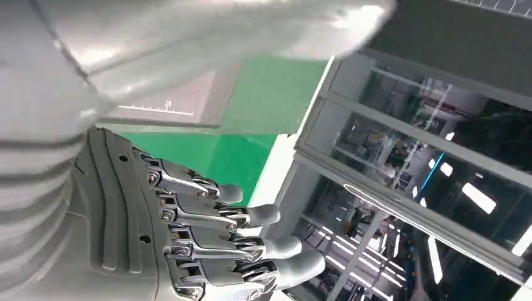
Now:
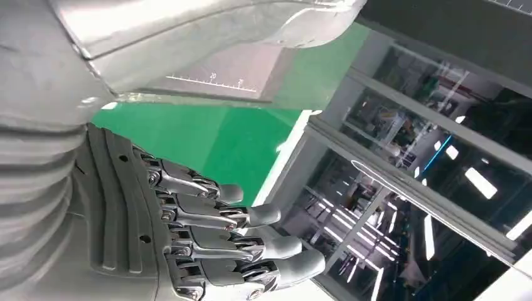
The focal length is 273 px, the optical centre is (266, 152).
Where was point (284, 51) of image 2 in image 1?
[222, 72]
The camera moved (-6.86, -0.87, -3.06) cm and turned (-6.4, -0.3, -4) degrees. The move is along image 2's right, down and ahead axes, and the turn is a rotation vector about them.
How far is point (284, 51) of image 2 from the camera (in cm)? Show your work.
Match in image 1: (222, 72)
Lens distortion: small
Corrected for the turn = (222, 72) rotated by (6.4, 0.3, 4) degrees = (229, 35)
Parallax in x = 229 - 284 = -55 px
Pixels from centre = 229 - 266 = -37 px
Depth = (focal length * move right - pixels from centre * move ahead) / parallax = (273 * (-6.86) - (-37) * (-3.06)) / (-55) = (-1872.78 - 113.22) / (-55) = -1986 / (-55) = 36.1 cm
